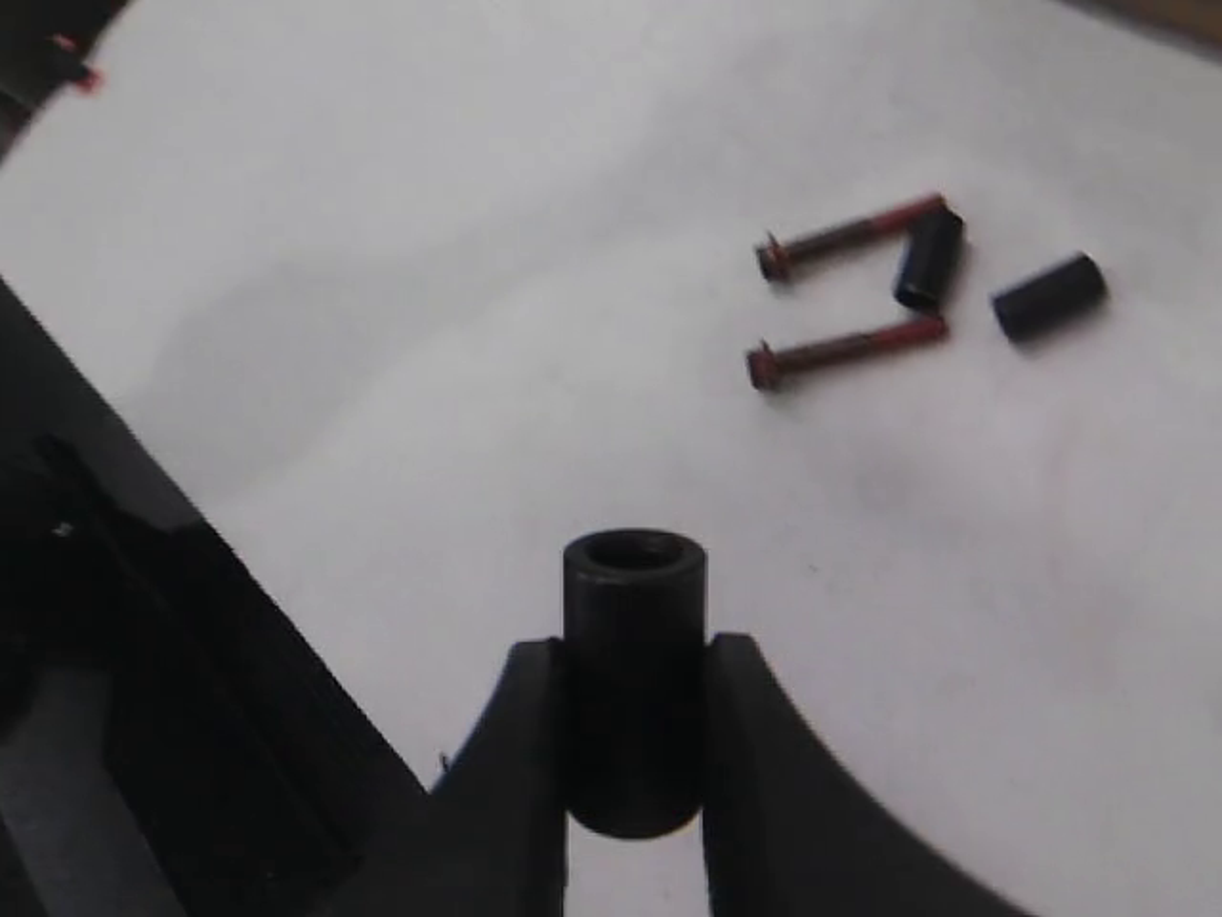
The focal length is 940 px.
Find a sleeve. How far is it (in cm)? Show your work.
Pixel: (634, 591)
Endpoints: (635, 528), (635, 837)
Size in pixels = 837 − 528 = 309 px
Physical size ≈ 3.7 cm
Distance from the camera = focal length × physical size ÷ size in pixels = 940 × 3.7 ÷ 309 = 11.3 cm
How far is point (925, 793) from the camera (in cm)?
30.4
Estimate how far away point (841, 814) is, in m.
0.080
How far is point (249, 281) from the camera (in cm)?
51.7
